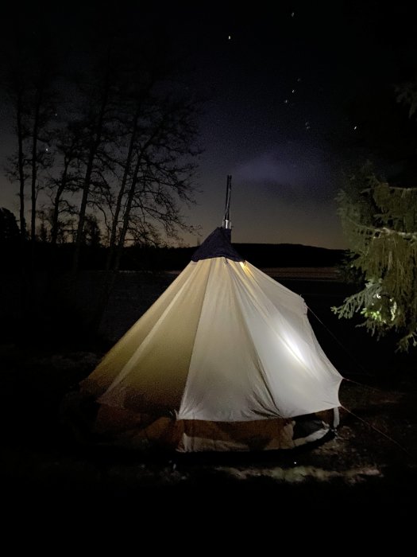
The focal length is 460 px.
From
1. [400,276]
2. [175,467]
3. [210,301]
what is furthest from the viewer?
[400,276]

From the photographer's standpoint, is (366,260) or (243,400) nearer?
(243,400)

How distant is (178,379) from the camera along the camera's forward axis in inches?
182

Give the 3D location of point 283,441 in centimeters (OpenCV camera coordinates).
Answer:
(78, 170, 478)

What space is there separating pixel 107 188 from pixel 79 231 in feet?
5.68

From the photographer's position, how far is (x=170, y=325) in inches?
201

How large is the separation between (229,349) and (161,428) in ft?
3.62

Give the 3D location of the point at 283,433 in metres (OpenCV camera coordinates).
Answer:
(0.80, 1.65, 4.87)

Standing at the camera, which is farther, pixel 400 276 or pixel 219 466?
pixel 400 276

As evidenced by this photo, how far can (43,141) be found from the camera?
46.9 feet

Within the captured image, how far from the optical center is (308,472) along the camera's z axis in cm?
422

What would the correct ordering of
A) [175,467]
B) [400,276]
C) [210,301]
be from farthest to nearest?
[400,276]
[210,301]
[175,467]

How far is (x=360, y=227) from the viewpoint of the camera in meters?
6.64

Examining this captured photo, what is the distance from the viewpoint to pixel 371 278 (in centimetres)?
704

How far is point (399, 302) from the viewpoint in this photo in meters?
6.88

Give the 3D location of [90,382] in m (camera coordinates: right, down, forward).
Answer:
(-1.34, 1.17, 5.16)

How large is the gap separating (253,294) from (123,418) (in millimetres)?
2007

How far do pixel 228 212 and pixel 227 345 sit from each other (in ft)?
5.74

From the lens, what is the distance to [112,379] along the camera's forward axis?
5.05m

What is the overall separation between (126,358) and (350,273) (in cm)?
518

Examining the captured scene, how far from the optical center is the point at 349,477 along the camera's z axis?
13.6 ft

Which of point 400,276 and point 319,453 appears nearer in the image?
point 319,453

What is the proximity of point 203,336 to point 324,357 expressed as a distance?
1.80 m
